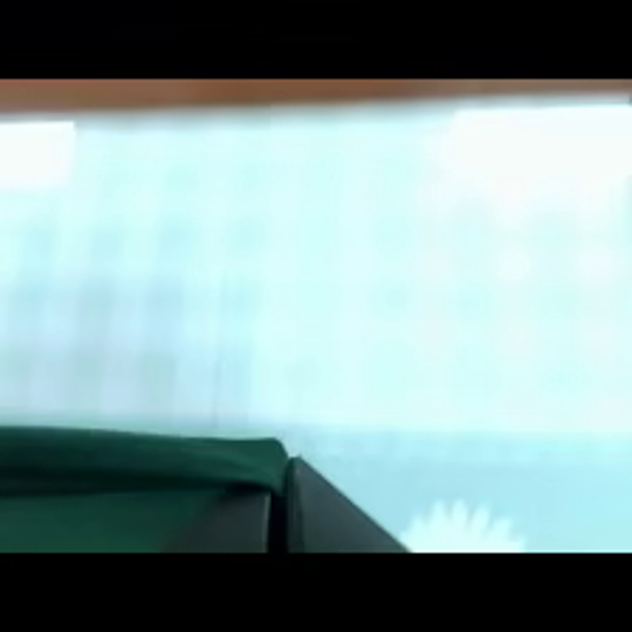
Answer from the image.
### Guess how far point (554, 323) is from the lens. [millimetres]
612 millimetres

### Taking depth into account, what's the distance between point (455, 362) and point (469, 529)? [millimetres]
152 millimetres

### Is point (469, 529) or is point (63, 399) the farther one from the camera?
point (63, 399)

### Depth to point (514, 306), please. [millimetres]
622 millimetres

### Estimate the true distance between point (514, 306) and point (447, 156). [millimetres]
177 millimetres

